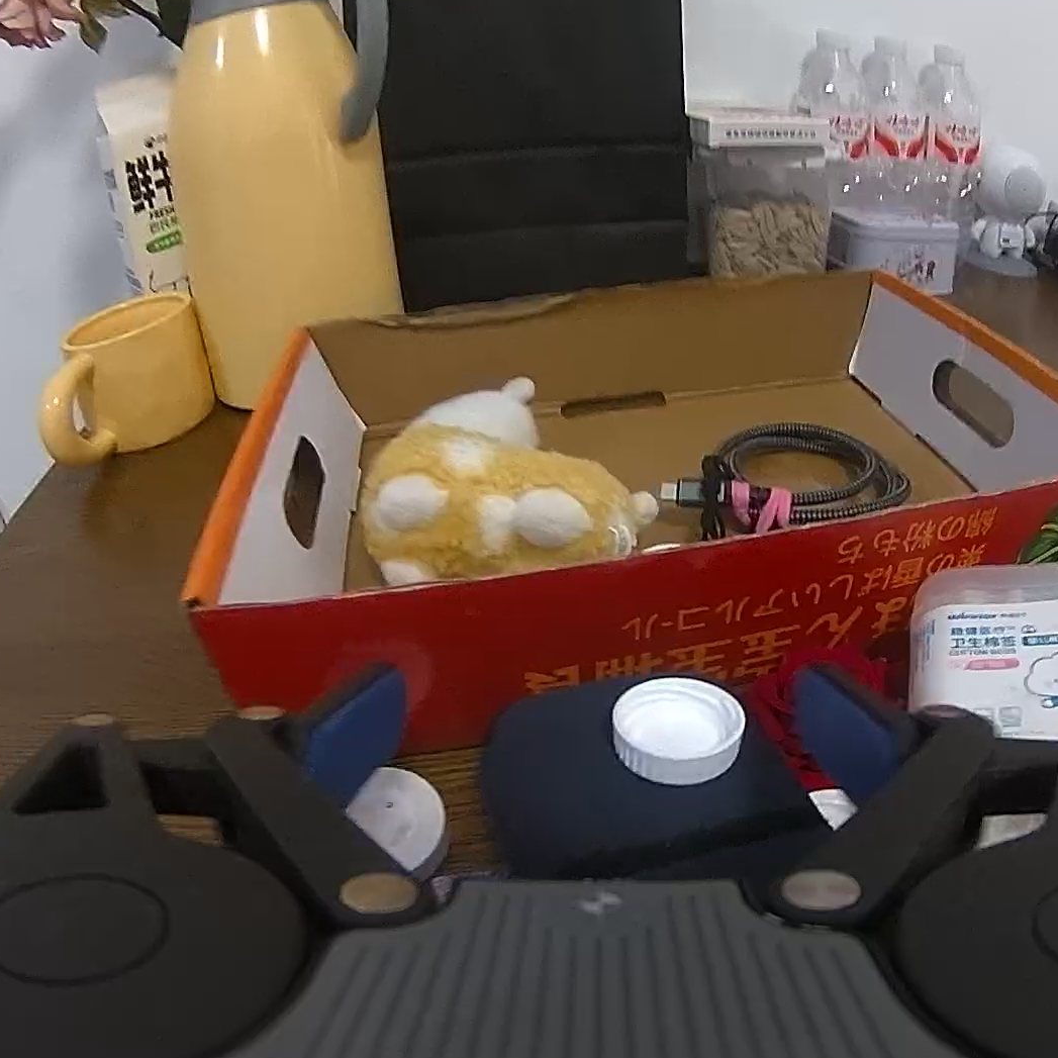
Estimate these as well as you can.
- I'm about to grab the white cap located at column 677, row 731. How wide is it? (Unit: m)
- Approximately 0.029 m.
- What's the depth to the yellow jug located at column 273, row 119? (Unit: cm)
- 36.1 cm or so.
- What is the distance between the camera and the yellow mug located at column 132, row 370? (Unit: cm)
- Roughly 38.9 cm from the viewpoint.
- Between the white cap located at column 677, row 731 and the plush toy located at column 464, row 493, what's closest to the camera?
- The white cap is the nearer one.
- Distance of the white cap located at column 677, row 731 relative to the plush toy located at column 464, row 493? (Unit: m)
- Just about 0.129 m.
